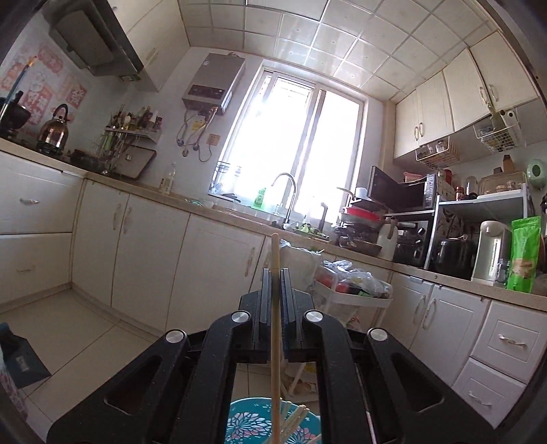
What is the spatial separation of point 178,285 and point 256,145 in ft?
4.01

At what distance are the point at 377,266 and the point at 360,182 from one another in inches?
32.53

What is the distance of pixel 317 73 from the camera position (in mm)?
1617

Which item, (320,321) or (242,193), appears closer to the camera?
(320,321)

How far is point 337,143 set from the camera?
5.659 ft

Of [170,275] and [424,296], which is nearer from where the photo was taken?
[424,296]

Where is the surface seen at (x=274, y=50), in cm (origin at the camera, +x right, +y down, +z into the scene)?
(2.4, -157.0, 145.7)

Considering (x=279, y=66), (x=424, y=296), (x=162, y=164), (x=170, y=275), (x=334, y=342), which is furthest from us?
(x=279, y=66)

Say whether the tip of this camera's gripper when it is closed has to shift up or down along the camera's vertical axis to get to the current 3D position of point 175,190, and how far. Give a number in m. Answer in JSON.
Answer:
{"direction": "up", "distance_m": 0.268}

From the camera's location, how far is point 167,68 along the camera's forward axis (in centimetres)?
133.2

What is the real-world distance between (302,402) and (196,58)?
8.773 ft

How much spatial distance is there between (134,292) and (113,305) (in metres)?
0.20

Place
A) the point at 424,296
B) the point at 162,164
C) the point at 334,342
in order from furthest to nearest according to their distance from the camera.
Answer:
the point at 162,164
the point at 424,296
the point at 334,342

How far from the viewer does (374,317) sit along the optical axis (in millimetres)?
965

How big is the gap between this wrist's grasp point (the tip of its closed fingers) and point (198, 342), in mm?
67

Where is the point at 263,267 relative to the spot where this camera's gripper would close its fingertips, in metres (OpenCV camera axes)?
(-0.040, 0.179, 0.838)

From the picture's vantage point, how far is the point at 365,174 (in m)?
1.62

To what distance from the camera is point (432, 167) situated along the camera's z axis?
4.144 ft

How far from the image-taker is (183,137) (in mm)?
1442

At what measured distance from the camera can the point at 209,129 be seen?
4.868 ft

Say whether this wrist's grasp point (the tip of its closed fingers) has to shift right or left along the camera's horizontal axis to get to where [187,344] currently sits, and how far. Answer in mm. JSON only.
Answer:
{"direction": "left", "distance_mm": 32}

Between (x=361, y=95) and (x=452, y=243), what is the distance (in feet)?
5.34

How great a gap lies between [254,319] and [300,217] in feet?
5.04

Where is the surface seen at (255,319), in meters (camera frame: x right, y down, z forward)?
(-0.007, 0.041, 0.081)

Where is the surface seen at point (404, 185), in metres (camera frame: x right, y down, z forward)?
(1.059, -0.295, 1.431)

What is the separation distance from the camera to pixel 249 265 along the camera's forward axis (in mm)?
965

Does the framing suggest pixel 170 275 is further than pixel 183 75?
No
